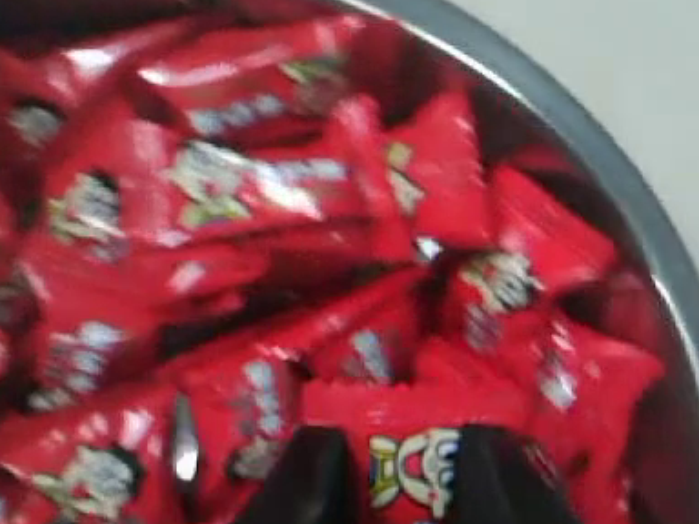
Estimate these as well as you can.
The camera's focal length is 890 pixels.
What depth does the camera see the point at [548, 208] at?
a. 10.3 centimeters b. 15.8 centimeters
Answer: b. 15.8 centimeters
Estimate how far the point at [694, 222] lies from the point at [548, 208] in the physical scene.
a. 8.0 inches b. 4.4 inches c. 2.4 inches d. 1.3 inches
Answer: c. 2.4 inches
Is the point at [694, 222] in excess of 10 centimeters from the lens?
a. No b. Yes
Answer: b. Yes
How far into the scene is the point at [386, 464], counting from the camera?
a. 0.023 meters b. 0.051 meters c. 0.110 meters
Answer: c. 0.110 meters
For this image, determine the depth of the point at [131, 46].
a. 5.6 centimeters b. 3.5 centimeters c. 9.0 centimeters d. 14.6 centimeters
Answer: d. 14.6 centimeters
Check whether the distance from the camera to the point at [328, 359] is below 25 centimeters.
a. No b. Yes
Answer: b. Yes
